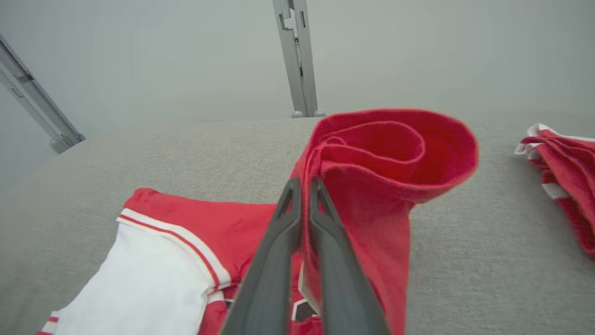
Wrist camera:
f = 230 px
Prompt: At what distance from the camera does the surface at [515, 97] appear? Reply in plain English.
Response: Seen from the camera, the surface at [515, 97] lies at a depth of 593 millimetres.

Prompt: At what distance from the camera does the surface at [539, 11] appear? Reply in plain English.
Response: Seen from the camera, the surface at [539, 11] lies at a depth of 470 millimetres.

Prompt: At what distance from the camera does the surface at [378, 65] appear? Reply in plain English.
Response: Seen from the camera, the surface at [378, 65] lies at a depth of 605 millimetres.

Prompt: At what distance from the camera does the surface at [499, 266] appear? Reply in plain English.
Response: Seen from the camera, the surface at [499, 266] lies at a depth of 175 millimetres.

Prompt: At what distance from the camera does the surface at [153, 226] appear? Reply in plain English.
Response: Seen from the camera, the surface at [153, 226] lies at a depth of 236 millimetres.

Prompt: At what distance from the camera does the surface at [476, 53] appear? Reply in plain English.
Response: Seen from the camera, the surface at [476, 53] lies at a depth of 546 millimetres.

